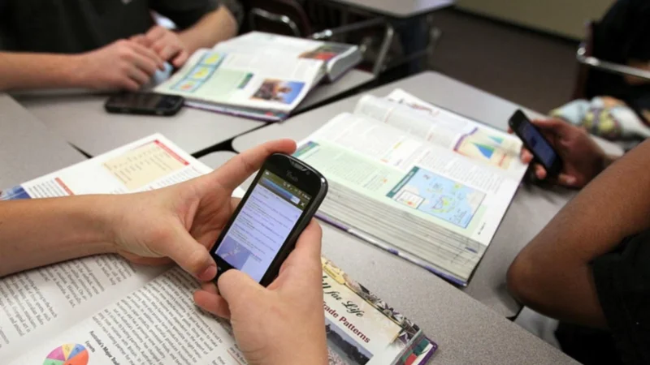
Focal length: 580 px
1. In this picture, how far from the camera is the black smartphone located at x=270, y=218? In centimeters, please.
46.4
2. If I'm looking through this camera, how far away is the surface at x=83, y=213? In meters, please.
0.477
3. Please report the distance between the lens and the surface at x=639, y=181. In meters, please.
0.502
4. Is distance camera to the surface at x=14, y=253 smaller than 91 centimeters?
Yes
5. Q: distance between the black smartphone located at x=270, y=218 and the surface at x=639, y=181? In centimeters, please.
32.0
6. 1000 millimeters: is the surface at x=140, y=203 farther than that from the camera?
No
